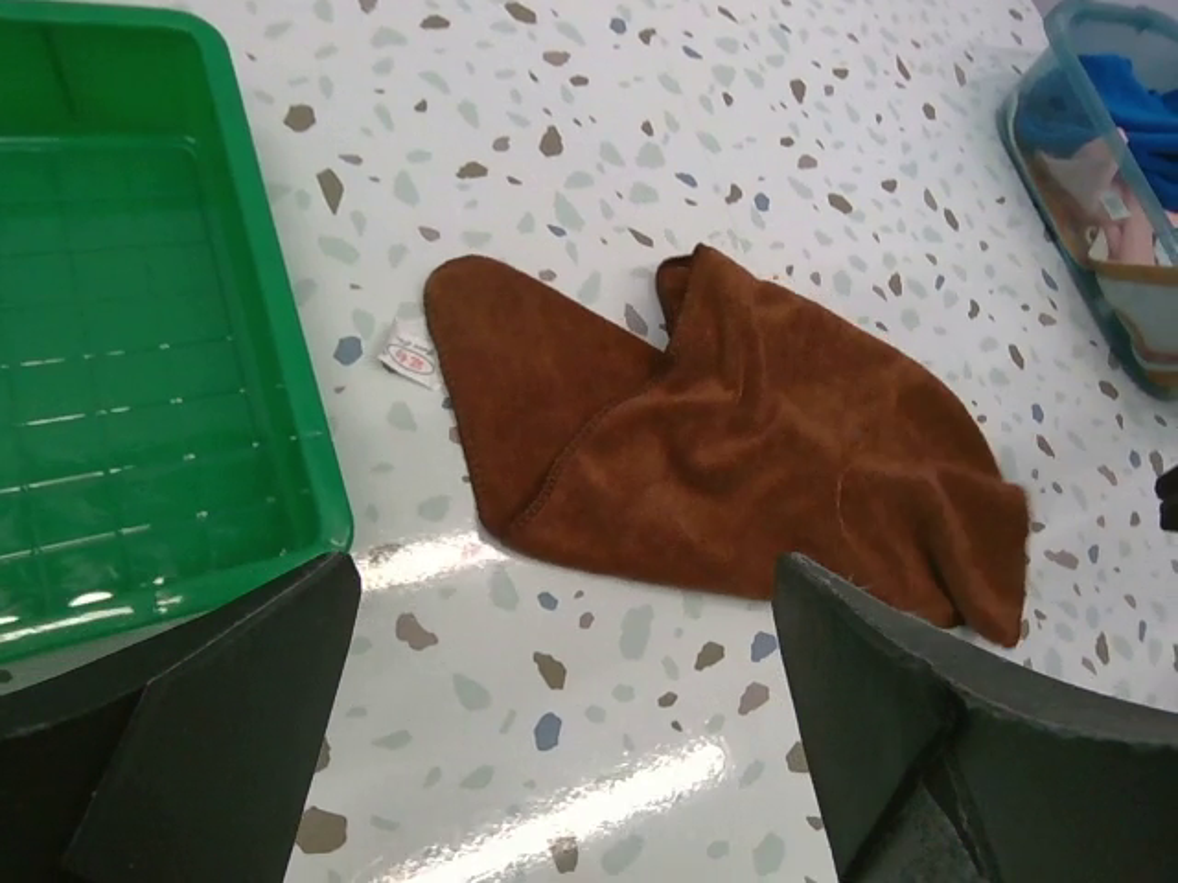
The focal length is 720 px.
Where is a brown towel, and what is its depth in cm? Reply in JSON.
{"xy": [779, 433], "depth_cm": 39.2}
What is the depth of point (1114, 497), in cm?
51.6
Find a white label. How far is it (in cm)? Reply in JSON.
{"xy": [411, 357], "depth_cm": 34.7}
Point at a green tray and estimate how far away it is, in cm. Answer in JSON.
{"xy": [170, 470], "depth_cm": 28.8}
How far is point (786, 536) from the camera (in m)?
0.373
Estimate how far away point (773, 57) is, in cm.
54.3
